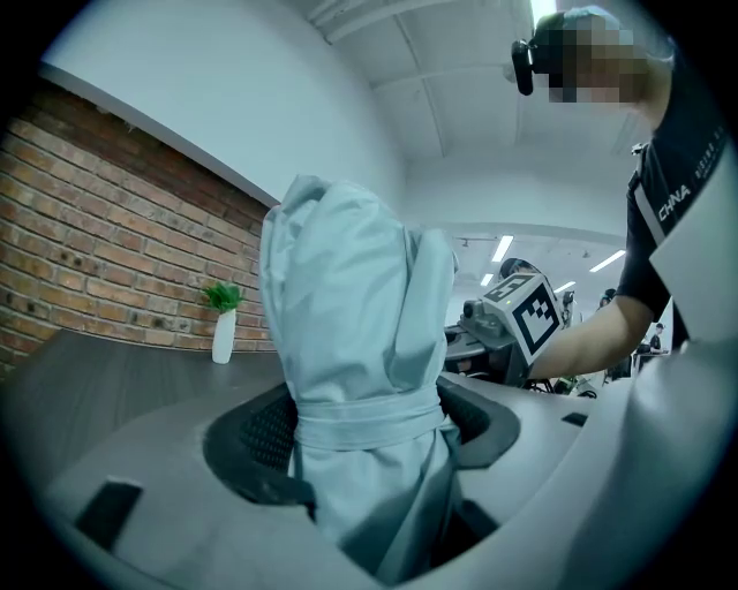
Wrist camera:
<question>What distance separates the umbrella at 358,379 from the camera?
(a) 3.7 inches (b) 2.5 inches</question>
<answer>(b) 2.5 inches</answer>
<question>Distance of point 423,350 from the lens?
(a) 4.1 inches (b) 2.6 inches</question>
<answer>(b) 2.6 inches</answer>
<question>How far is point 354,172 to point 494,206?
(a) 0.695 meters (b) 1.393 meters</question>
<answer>(b) 1.393 meters</answer>
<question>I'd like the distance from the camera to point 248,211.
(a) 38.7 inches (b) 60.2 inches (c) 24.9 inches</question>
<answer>(c) 24.9 inches</answer>
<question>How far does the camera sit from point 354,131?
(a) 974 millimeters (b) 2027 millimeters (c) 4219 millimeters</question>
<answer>(a) 974 millimeters</answer>
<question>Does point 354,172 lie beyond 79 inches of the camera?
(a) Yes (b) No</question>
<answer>(b) No</answer>
